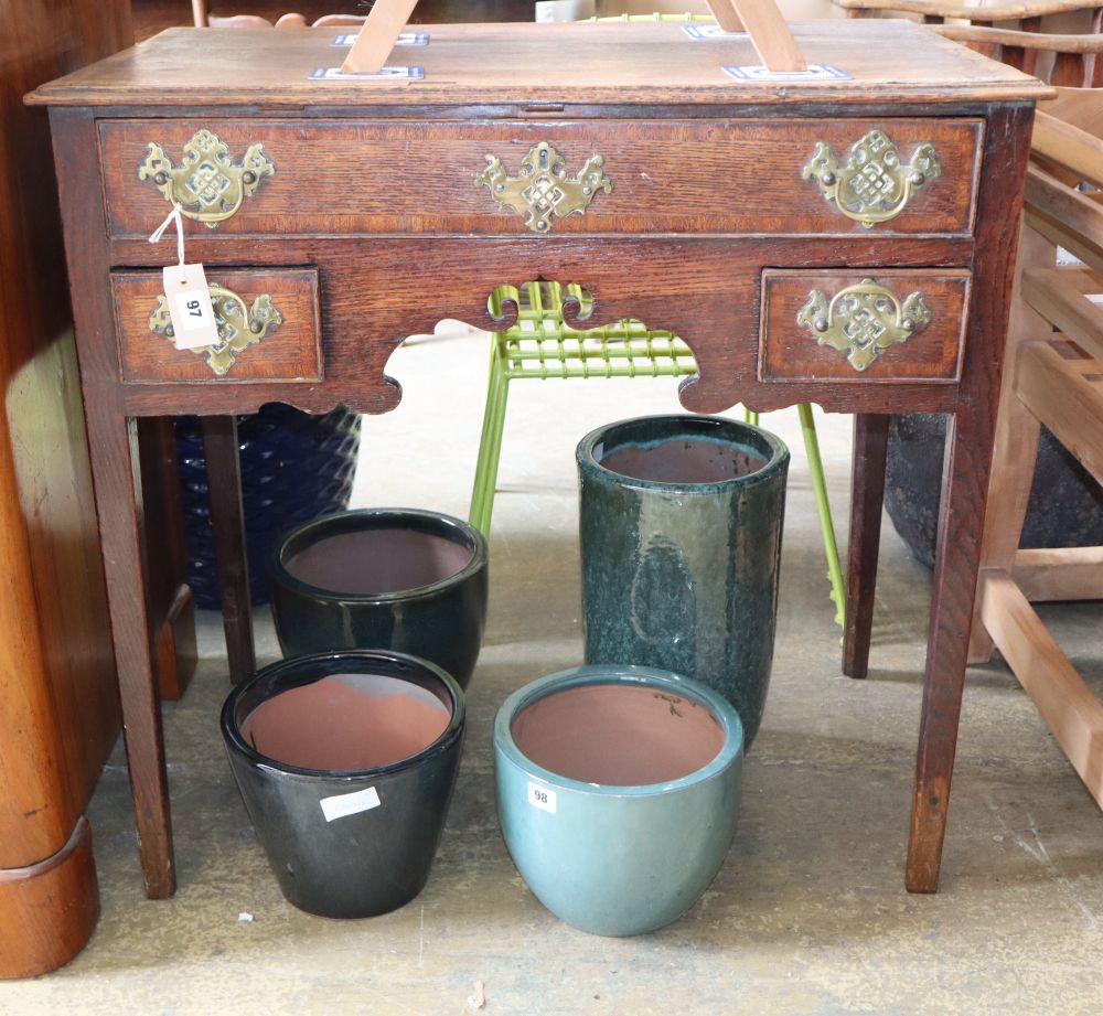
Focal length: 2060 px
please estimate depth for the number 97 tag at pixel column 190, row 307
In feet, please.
The number 97 tag at pixel column 190, row 307 sits about 5.3 feet away.
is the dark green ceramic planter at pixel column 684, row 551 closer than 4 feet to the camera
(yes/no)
No
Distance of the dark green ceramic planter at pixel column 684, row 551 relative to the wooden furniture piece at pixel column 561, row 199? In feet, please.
1.4 feet
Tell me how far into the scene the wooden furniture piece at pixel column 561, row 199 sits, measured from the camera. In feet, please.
It's about 5.3 feet away.
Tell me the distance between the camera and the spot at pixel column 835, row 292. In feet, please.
The camera is 5.4 feet from the spot at pixel column 835, row 292.
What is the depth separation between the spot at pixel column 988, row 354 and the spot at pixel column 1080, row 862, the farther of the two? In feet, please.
Around 0.8 feet deeper.
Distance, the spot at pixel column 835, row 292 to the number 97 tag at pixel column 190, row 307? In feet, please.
approx 1.7 feet
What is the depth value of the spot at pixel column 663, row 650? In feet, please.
That's 6.5 feet.
